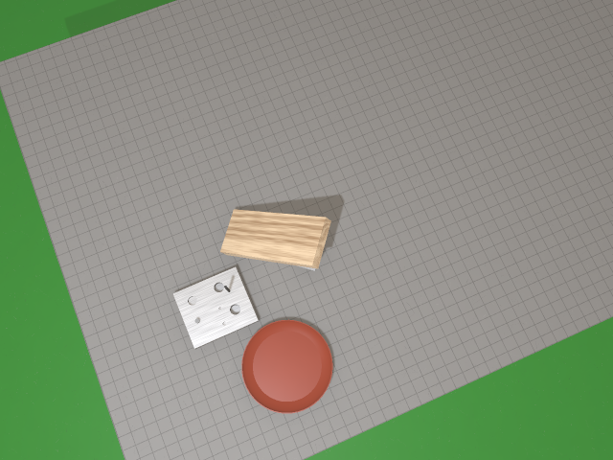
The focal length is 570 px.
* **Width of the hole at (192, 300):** 0.7 inches
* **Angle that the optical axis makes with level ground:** 77°
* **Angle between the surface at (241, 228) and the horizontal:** 35°
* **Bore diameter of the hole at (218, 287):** 0.7 inches
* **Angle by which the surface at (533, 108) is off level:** 0°
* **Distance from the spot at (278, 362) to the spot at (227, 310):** 5.3 inches
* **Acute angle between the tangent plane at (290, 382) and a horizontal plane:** 0°
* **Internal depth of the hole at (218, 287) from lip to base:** 0.5 inches
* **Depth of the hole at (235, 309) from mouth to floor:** 0.6 inches
